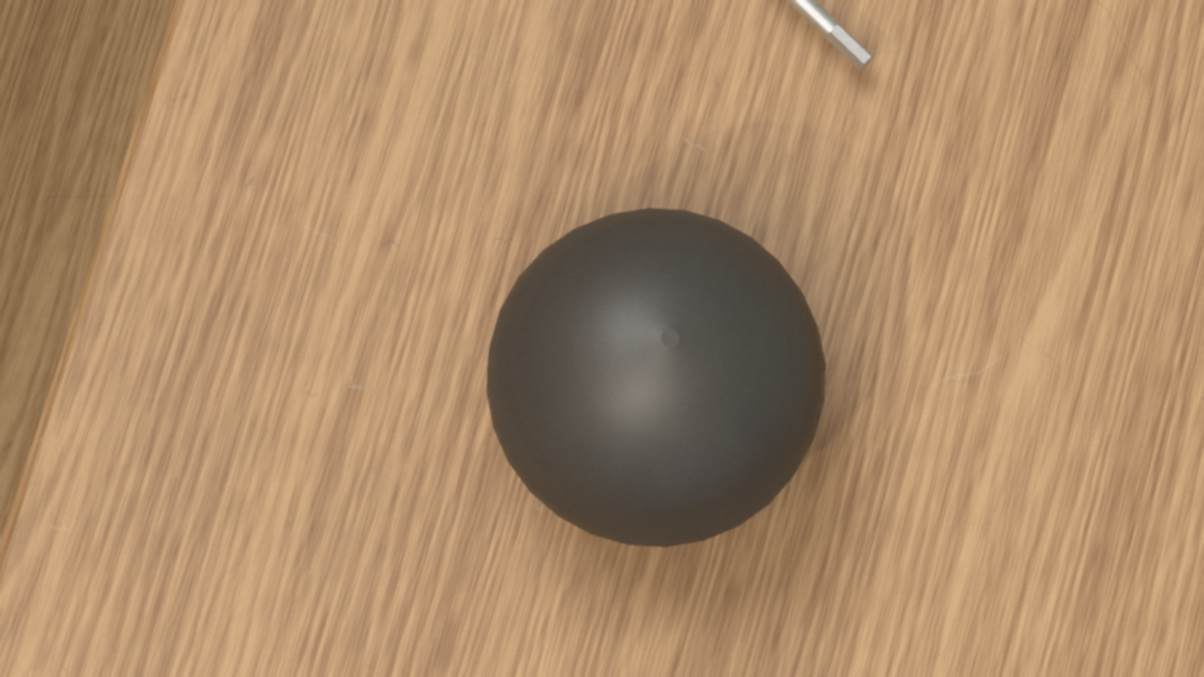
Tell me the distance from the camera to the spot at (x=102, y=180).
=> Somewhere near 60.6 inches.
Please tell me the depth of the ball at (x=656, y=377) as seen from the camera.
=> It's about 29.4 inches away.
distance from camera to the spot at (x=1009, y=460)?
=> It's roughly 32.1 inches from the lens.
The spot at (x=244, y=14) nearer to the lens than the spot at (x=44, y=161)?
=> yes
